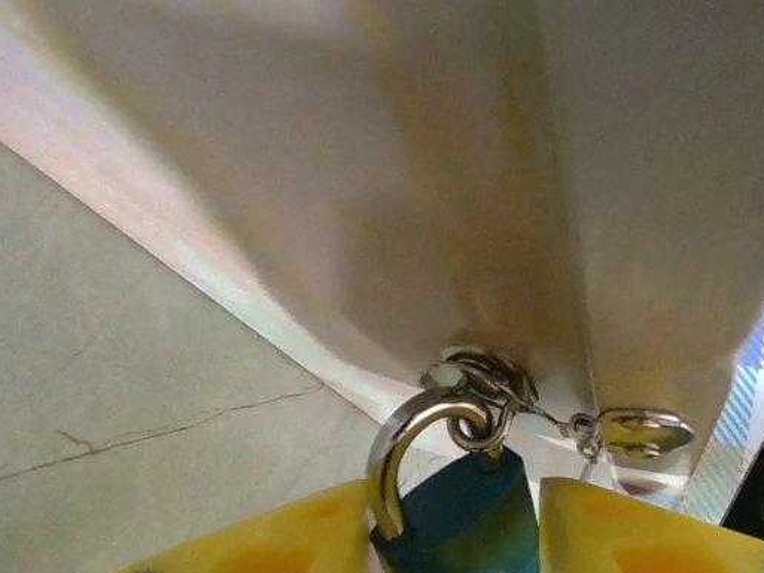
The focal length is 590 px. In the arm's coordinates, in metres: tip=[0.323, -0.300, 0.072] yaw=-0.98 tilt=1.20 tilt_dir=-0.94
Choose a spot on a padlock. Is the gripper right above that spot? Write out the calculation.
Padlock: pixel (457, 542)
Going straight down, the gripper lands at: (459, 508)
Offset right in the image: about -0.009 m
Offset up in the image: about 0.003 m
Image right, in the arm's axes = (cos(yaw), sin(yaw)) = (cos(-0.98), sin(-0.98)) = (0.557, -0.830)
Image up, in the arm's axes = (-sin(yaw), cos(yaw)) = (0.830, 0.557)
Move = offset right * image right + offset up * image up = -0.009 * (0.557, -0.830) + 0.003 * (0.830, 0.557) = (-0.003, 0.009) m
Goal = tip + move = (0.323, -0.300) + (-0.003, 0.009) = (0.320, -0.291) m
Length of the move = sqrt((-0.003)^2 + 0.009^2) = 0.009 m
Lined up (within 0.02 m)? 0.009 < 0.02, so yes
